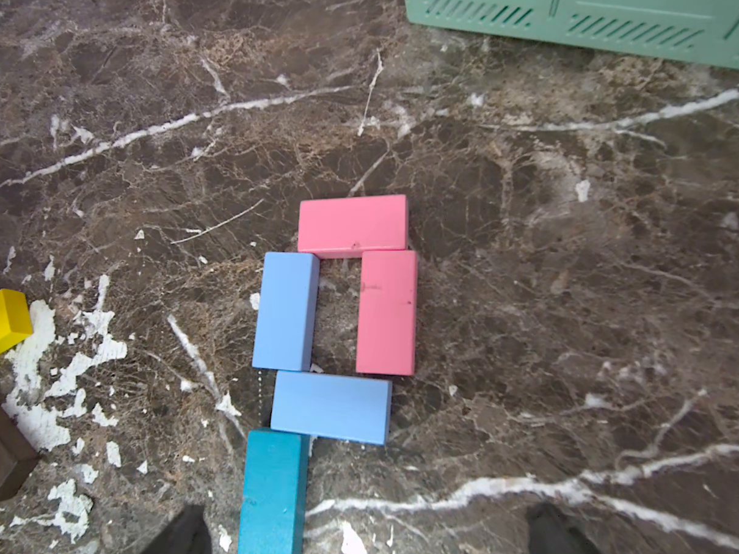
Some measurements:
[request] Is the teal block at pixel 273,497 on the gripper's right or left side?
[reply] left
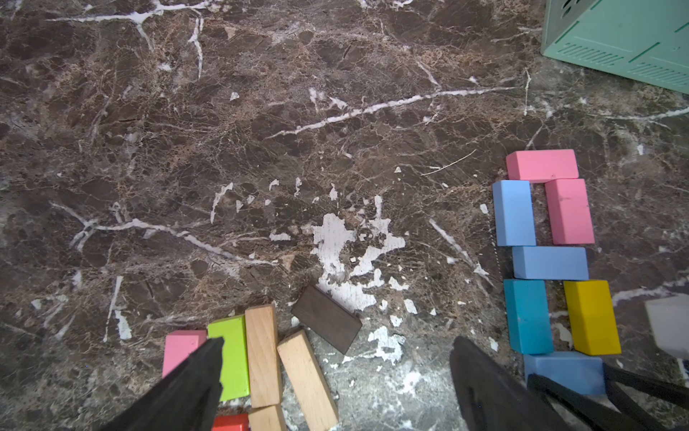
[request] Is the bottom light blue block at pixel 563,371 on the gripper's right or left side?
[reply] right
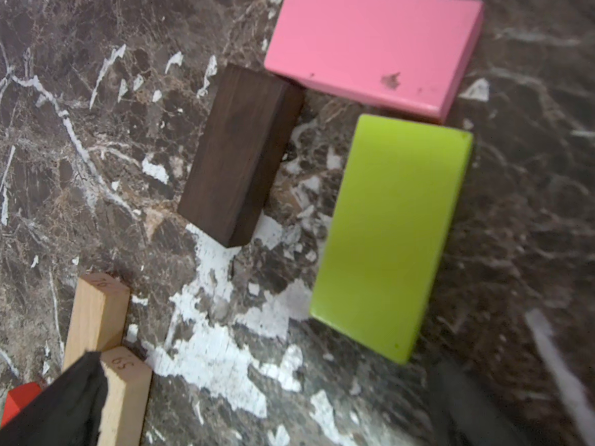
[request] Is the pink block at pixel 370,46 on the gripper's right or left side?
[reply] right
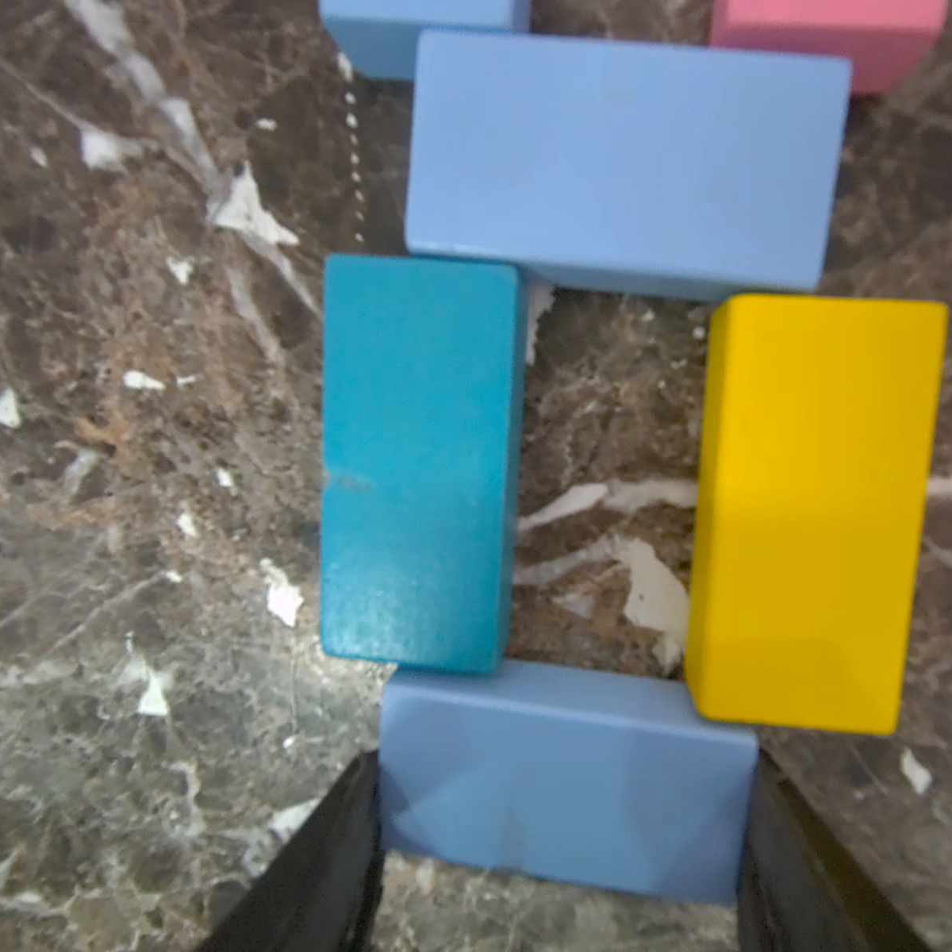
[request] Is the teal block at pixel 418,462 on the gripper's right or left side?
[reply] left
